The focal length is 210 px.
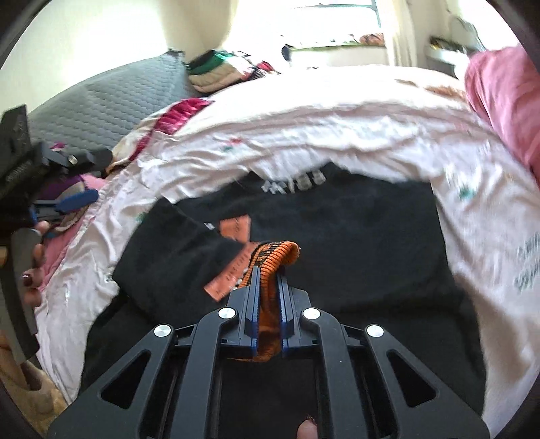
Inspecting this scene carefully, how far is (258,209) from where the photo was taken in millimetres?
283

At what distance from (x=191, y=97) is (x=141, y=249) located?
1739 mm

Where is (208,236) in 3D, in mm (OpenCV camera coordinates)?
(-74, 18, 250)

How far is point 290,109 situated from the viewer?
52.7 centimetres

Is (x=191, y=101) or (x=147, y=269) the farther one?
(x=191, y=101)

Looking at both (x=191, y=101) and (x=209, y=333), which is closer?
(x=209, y=333)

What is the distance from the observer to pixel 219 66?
4.623 ft

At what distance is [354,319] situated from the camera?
146 millimetres

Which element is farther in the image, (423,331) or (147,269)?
(147,269)

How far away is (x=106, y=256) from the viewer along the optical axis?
12.62 inches

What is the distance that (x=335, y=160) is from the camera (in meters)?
0.323

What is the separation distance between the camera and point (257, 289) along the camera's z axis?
0.090 m

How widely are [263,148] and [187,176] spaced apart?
0.174 metres

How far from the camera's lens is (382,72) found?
2.919 ft

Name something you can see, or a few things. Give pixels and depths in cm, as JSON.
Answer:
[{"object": "orange ribbed cuff", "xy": [277, 253], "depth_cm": 11.1}]

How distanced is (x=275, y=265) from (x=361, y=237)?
0.136m

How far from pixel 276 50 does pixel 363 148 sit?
243.4 centimetres

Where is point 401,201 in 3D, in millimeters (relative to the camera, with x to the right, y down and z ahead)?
(159, -24, 210)
